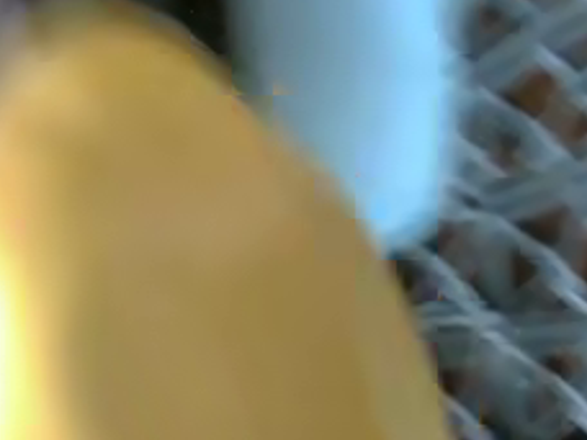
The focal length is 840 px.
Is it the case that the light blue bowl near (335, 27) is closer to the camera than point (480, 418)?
yes
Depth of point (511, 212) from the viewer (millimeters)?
It's roughly 335 mm from the lens.
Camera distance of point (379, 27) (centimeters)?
21.3 cm.
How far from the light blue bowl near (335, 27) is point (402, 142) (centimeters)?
About 3.3 cm.
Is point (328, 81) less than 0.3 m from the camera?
yes
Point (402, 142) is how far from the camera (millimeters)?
217 mm or so.
